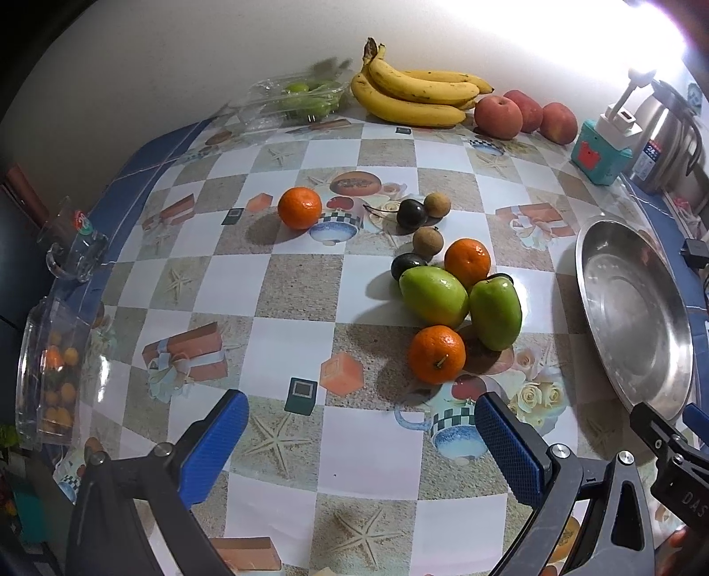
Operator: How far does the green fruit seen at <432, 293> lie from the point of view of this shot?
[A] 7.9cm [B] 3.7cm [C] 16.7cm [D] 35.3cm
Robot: [C]
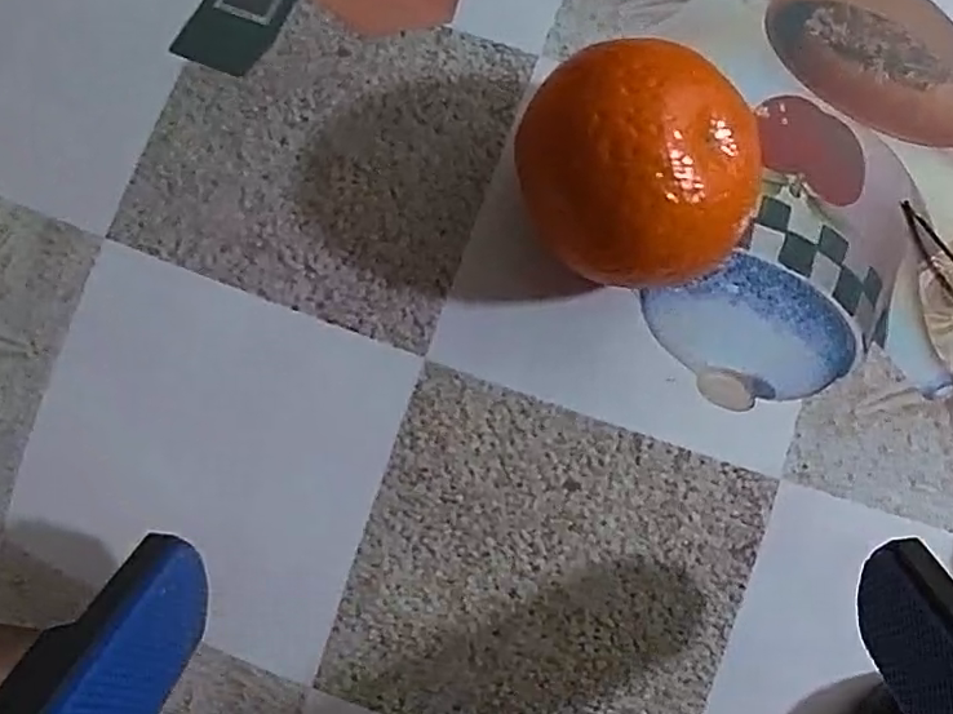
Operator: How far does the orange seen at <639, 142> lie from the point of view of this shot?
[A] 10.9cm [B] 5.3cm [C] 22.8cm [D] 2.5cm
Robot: [A]
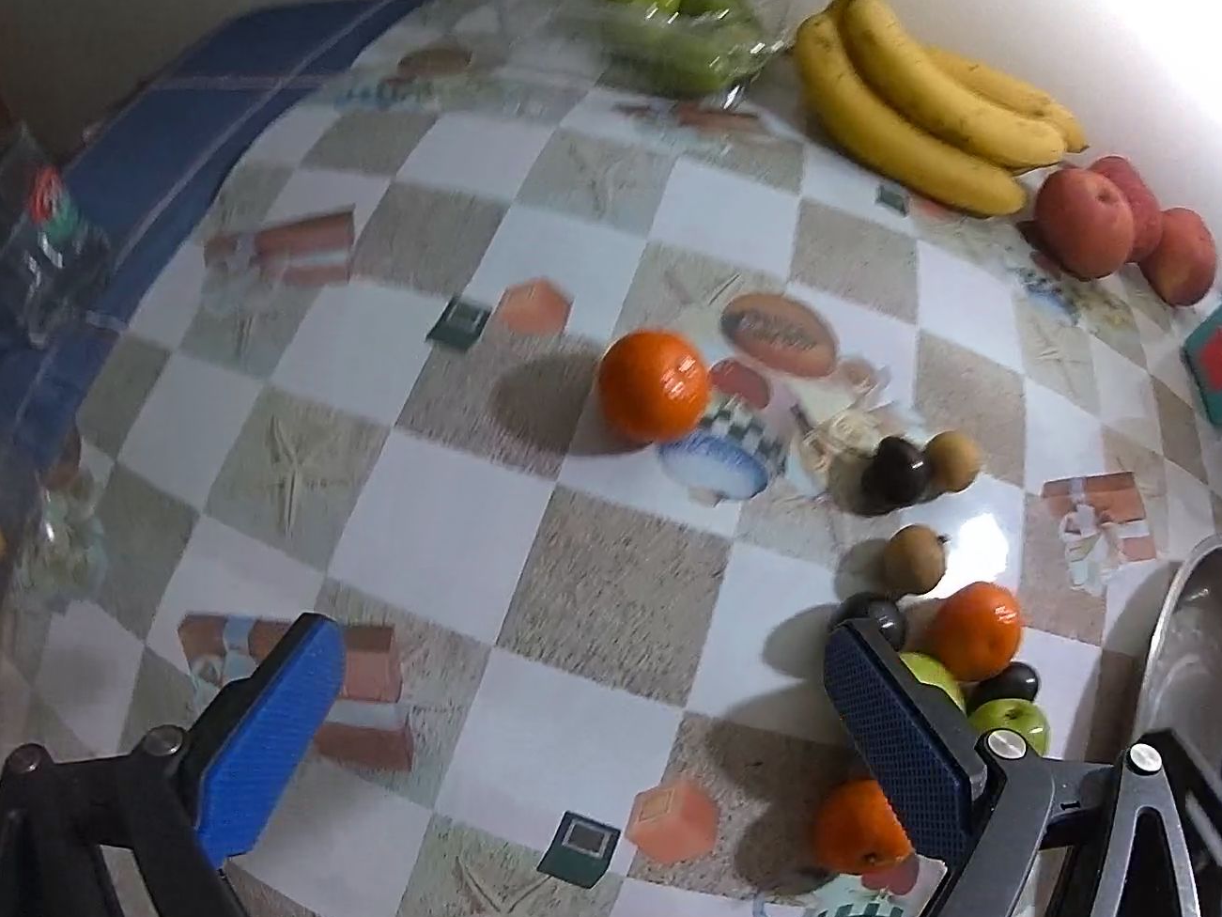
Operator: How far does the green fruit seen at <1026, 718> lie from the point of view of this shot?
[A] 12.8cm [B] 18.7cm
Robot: [A]
